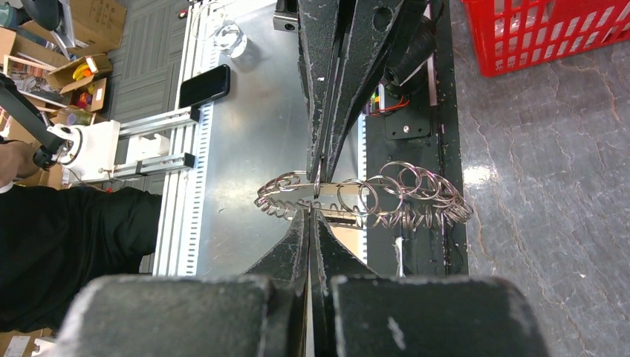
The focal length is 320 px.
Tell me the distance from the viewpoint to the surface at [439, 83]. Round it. It's about 0.52 metres away.
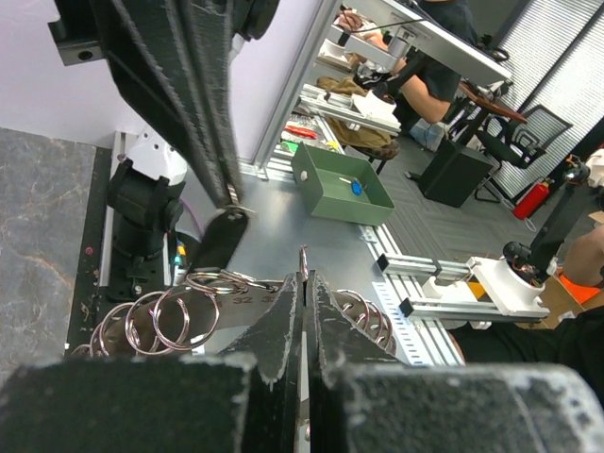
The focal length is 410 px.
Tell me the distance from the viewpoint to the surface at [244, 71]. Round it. It's about 0.77 metres away.
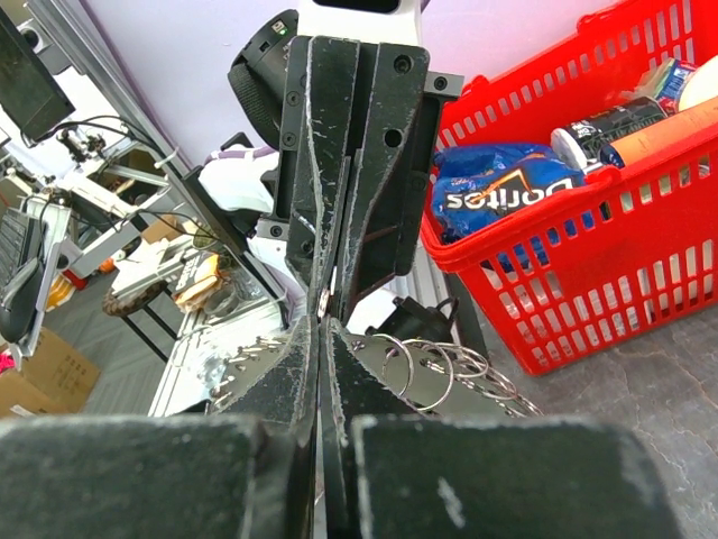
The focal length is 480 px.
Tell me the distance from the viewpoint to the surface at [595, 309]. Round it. It's about 0.50 metres away.
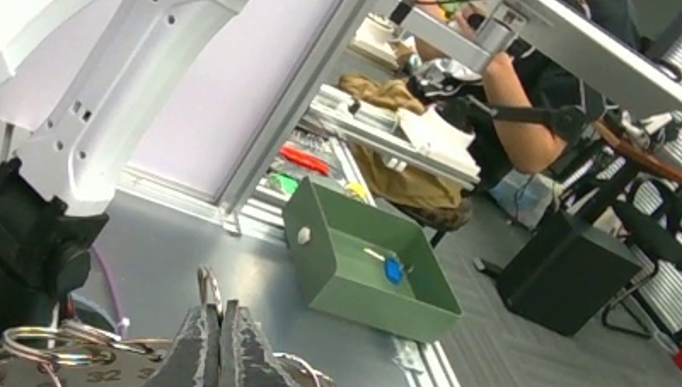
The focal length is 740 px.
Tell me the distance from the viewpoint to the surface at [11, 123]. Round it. It's about 0.80 metres away.
